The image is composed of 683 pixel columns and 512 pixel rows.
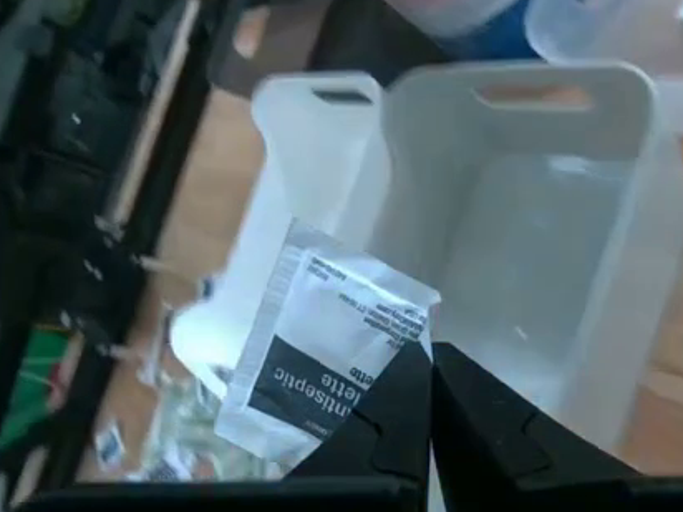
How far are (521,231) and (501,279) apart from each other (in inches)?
1.08

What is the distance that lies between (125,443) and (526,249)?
1.580 ft

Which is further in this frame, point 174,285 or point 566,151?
point 174,285

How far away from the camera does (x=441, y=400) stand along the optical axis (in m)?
0.085

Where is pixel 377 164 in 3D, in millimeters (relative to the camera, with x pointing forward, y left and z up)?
(273, -19, 46)

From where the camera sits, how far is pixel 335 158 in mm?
407

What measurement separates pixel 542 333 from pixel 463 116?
0.115 metres

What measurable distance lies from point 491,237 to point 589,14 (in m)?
0.118

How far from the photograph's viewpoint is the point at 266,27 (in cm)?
47.3

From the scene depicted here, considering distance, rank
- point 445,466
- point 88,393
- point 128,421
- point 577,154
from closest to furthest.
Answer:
point 445,466, point 577,154, point 128,421, point 88,393

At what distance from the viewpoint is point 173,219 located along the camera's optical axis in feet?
2.084

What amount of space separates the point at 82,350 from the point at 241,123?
35.3 cm

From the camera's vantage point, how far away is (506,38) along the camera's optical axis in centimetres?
25.6

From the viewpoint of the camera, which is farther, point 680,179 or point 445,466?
point 680,179

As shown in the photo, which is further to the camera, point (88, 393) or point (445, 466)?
point (88, 393)

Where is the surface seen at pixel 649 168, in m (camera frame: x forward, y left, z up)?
(0.161, -0.096, 0.028)

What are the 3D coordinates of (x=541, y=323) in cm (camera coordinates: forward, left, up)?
(25.1, -9.7, -3.3)

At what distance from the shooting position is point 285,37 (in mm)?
477

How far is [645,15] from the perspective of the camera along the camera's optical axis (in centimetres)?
25.8

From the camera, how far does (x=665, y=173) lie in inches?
6.80

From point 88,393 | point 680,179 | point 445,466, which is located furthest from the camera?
point 88,393

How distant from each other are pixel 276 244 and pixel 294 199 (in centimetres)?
3.6

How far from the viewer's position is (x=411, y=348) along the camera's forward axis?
9.9 cm
